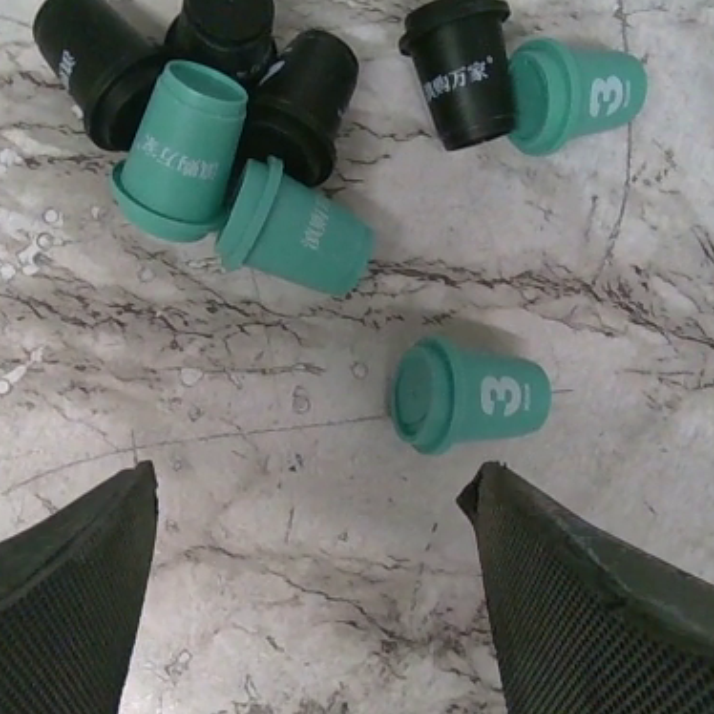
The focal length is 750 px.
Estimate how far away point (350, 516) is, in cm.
24.5
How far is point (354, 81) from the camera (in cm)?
23.8
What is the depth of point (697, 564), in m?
0.265
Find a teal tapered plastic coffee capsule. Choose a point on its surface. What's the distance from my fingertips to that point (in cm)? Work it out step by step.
Where the fingertips would meet: at (298, 488), depth ≈ 14.9 cm
Teal tapered plastic coffee capsule: at (457, 394), depth ≈ 21.7 cm
Ahead = object depth - fingertip depth = 21.7 - 14.9 = 6.8 cm
Right of the fingertips ≈ 4.3 cm
Down from the fingertips ≈ -1.9 cm
Total distance = √(ahead² + right² + down²) = √(6.8² + 4.3² + (-1.9)²) = 8.3 cm
